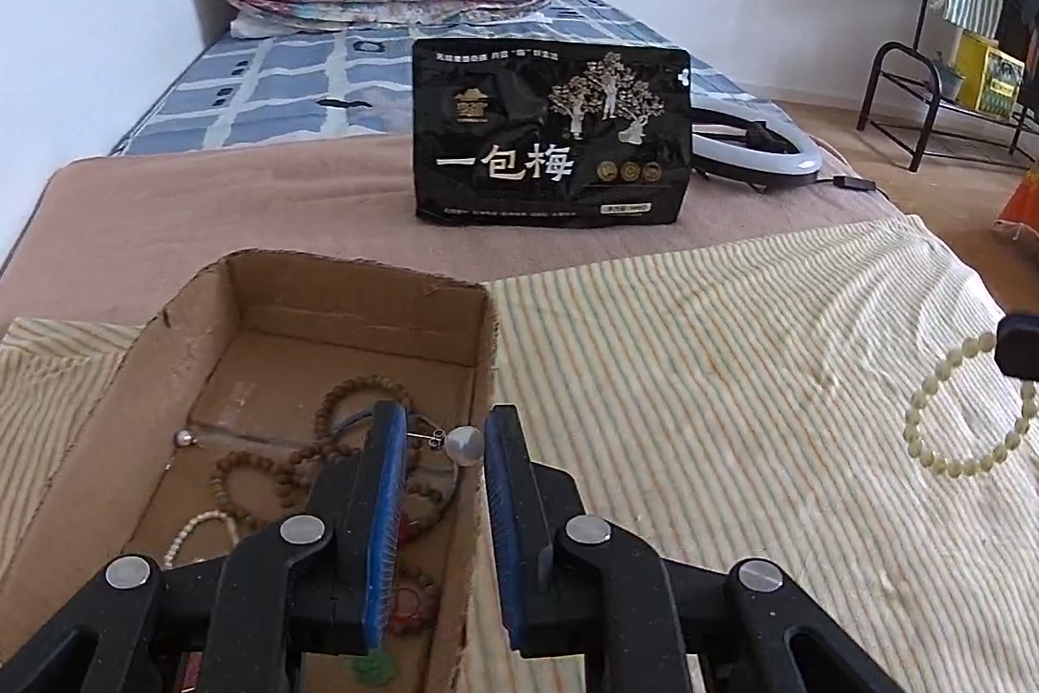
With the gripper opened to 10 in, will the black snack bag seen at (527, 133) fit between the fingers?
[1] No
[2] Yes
2
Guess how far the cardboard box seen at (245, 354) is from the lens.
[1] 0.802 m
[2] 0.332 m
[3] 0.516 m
2
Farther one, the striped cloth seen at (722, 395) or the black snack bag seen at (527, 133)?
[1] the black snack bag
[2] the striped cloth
1
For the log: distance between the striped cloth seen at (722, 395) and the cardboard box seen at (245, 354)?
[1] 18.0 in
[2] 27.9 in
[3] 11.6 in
3
